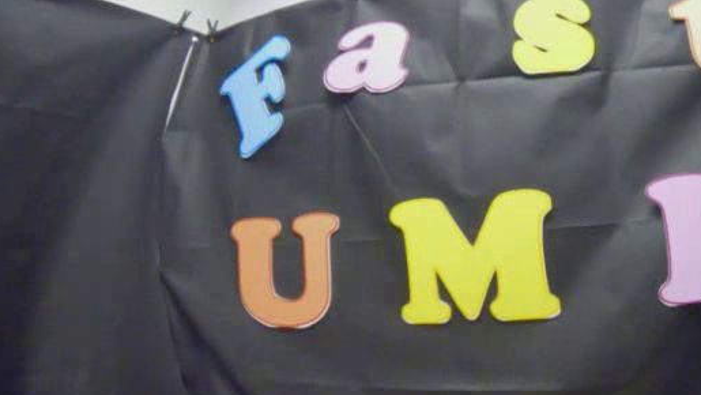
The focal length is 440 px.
Give me the range from the camera to point [524, 219]. Reply in plain English. The camera is separated from point [524, 219] by 0.826 m.
distance from camera to point [267, 101]? Reply in plain English. Point [267, 101] lies at roughly 1.215 m from the camera.
Is point [338, 375] located more distant from the camera compared to point [516, 343]? Yes.
For the log: distance between point [338, 375] and point [417, 372]? Reply in plain English. The vector from point [338, 375] to point [417, 372] has a length of 0.200 m.
What's the camera's distance to point [502, 343]? Reply in plain English. The distance between the lens and point [502, 343] is 0.799 m.
